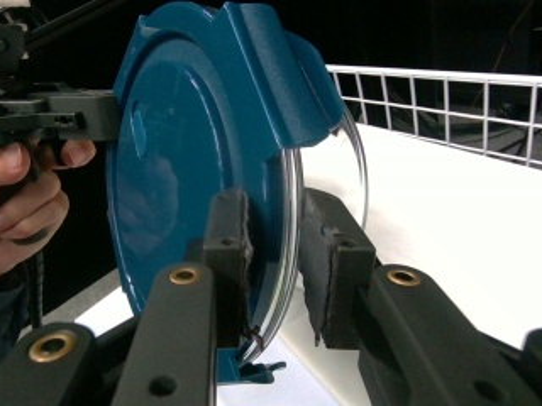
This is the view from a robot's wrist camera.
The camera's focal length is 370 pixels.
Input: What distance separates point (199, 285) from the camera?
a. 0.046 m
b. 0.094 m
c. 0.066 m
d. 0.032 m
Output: c.
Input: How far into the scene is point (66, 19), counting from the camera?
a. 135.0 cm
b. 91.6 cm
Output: b.
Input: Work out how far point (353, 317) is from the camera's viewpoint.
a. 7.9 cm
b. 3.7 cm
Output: a.
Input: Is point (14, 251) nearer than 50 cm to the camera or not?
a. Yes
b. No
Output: a.
